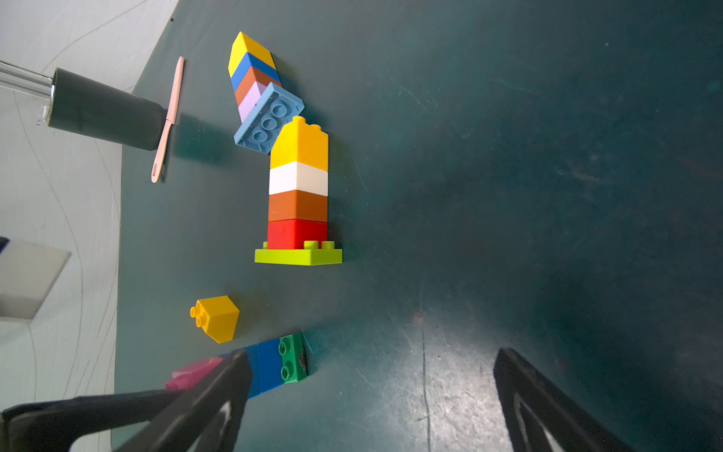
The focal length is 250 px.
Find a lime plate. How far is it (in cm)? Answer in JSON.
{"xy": [298, 256], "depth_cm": 17.1}
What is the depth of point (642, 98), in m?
0.105
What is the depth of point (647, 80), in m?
0.105
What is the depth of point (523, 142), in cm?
12.9
